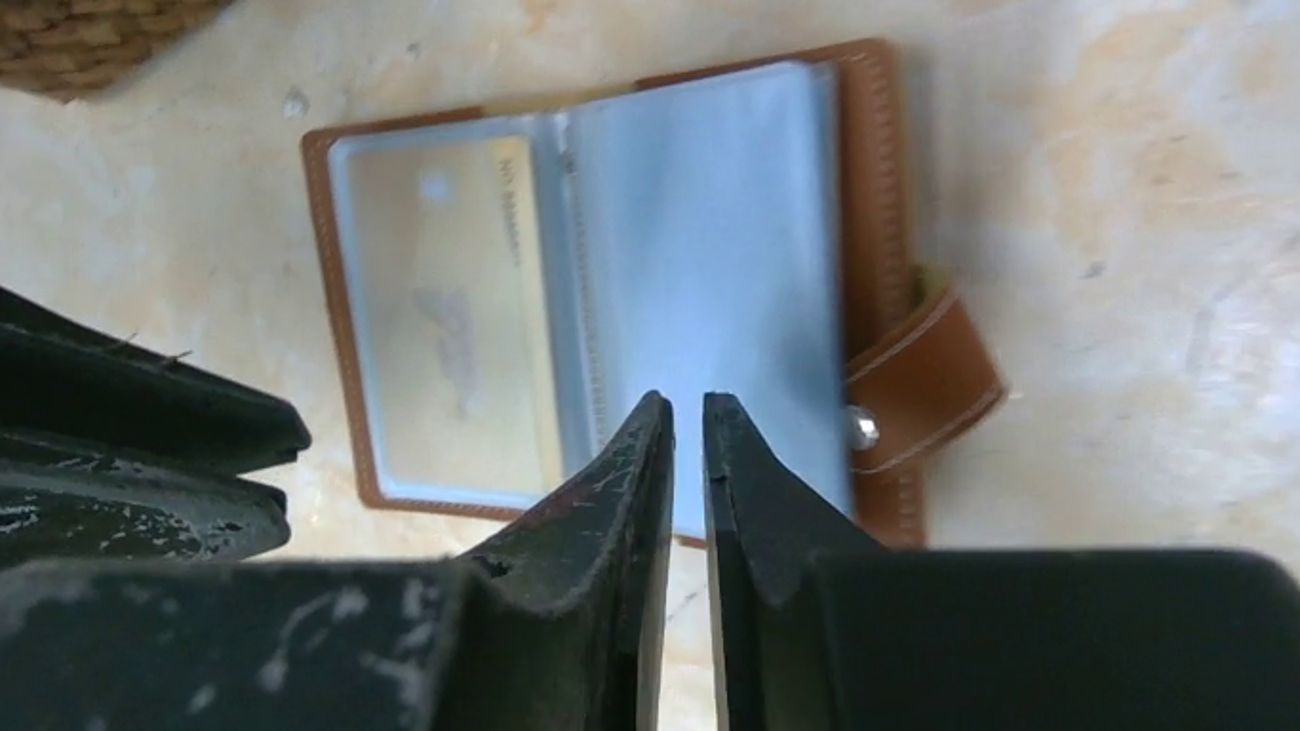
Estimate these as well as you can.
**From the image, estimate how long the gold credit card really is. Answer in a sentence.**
The longest measurement of the gold credit card is around 8.6 centimeters.

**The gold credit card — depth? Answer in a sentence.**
The estimated depth of the gold credit card from the camera is 20.2 centimeters.

